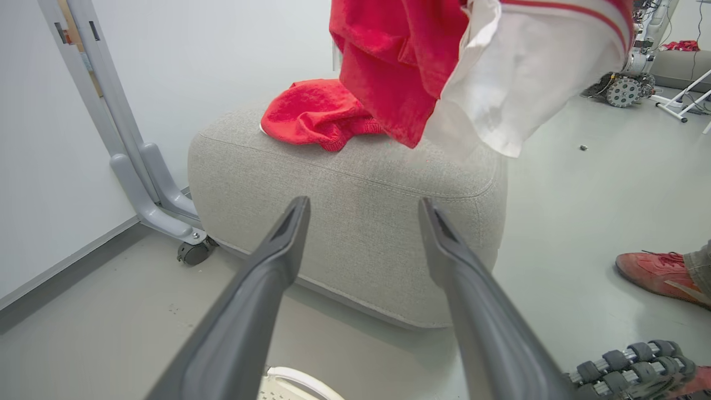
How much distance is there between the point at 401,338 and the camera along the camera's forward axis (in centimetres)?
51.6

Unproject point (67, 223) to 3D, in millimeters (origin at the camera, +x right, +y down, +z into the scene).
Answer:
(-589, 66, 526)

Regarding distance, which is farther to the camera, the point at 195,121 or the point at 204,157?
the point at 195,121

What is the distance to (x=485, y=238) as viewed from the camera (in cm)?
34.5

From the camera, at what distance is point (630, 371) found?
287 millimetres

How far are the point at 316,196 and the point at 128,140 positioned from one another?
528mm

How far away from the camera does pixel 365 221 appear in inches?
14.19

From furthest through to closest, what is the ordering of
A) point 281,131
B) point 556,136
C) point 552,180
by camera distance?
1. point 556,136
2. point 552,180
3. point 281,131

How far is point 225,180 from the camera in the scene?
445 millimetres

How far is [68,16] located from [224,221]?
0.472m

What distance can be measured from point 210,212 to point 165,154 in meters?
0.320

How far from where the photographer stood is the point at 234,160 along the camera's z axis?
17.07 inches

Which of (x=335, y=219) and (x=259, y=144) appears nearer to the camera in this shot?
(x=335, y=219)

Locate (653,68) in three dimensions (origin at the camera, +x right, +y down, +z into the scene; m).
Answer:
(2.101, -0.865, 1.782)

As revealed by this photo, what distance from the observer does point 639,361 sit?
0.953ft

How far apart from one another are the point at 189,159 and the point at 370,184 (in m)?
0.356

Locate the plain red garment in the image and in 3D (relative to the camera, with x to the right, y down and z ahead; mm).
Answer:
(316, 114), at (-53, -107, 377)

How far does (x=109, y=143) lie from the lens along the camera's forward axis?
0.569 metres
